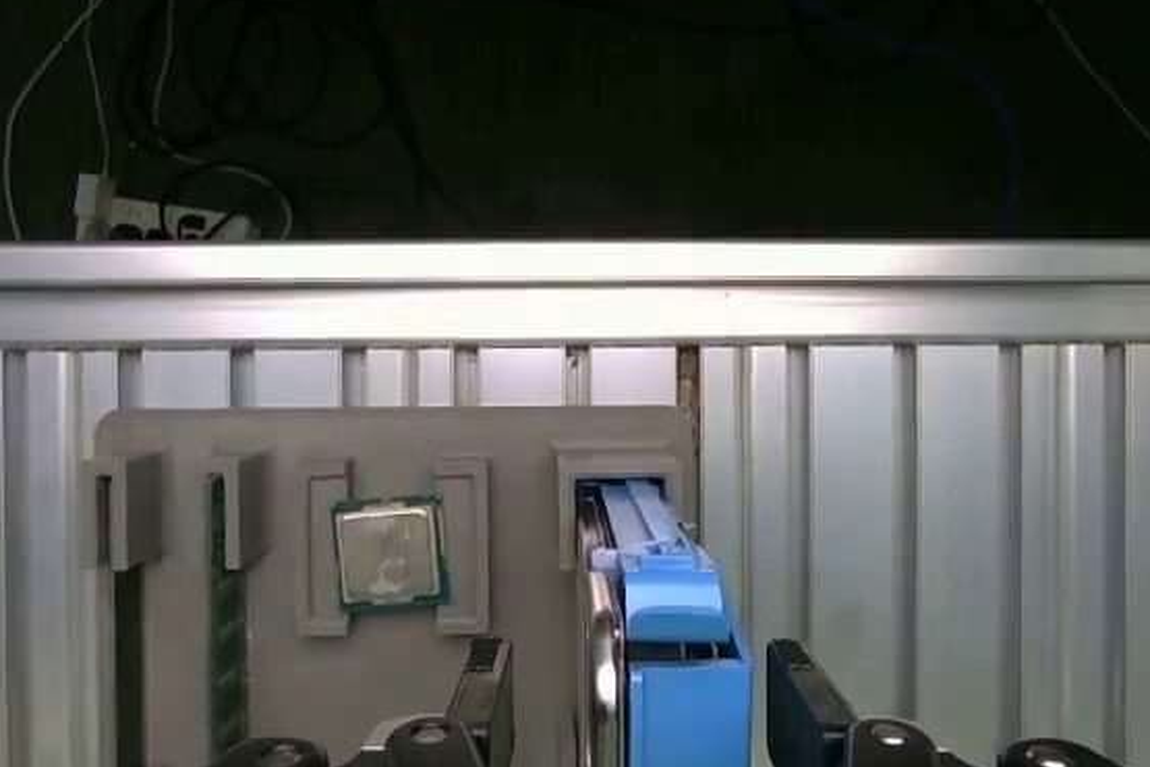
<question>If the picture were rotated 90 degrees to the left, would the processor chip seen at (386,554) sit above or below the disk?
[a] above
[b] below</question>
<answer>b</answer>
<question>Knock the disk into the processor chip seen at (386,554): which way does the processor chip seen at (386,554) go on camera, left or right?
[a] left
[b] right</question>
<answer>a</answer>
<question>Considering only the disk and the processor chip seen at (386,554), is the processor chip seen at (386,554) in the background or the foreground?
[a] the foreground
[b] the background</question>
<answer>b</answer>
